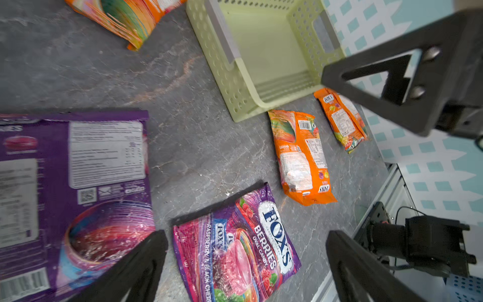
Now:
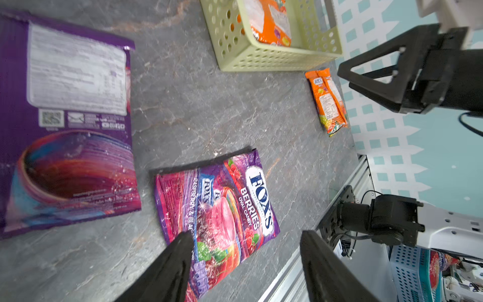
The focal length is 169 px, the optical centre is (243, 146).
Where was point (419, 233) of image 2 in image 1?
[470, 265]
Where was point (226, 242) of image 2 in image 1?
[243, 286]
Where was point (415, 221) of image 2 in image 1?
[462, 249]
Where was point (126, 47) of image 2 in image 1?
[142, 118]
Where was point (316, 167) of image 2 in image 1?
[337, 188]
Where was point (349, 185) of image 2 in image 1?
[379, 201]
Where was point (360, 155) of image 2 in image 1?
[389, 165]
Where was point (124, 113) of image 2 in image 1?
[143, 176]
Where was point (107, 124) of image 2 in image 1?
[130, 190]
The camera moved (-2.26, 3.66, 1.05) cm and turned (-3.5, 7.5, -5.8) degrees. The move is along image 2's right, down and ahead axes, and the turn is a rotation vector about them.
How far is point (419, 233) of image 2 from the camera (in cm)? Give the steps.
Same point in image 1: (470, 265)
Lens distortion: small, but non-square pixels can throw off triangulation
Depth by eye ≈ 30.8 cm
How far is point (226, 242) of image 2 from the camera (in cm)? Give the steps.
Same point in image 1: (243, 286)
Lens distortion: small, but non-square pixels can throw off triangulation
Depth by eye ≈ 19.3 cm
